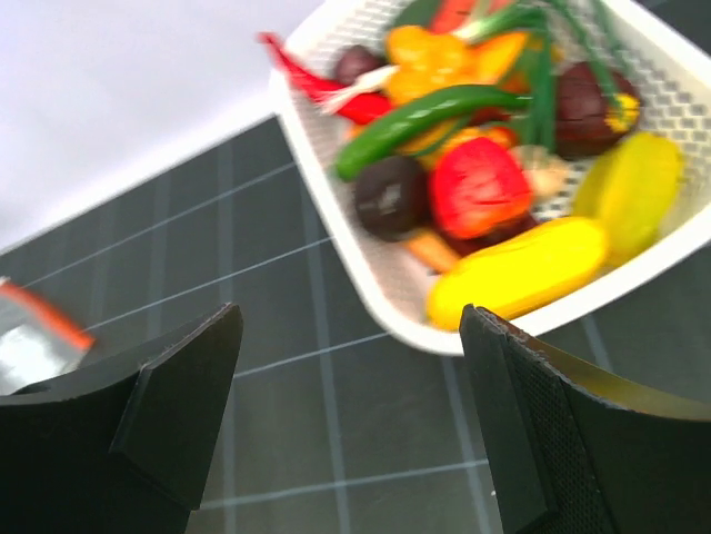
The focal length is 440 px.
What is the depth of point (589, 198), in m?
0.288
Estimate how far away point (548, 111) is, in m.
0.296
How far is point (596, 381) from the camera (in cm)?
8.4
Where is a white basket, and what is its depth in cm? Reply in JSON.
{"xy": [391, 283], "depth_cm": 31.4}
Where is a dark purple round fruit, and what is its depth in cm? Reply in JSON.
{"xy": [391, 200], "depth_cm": 30.4}
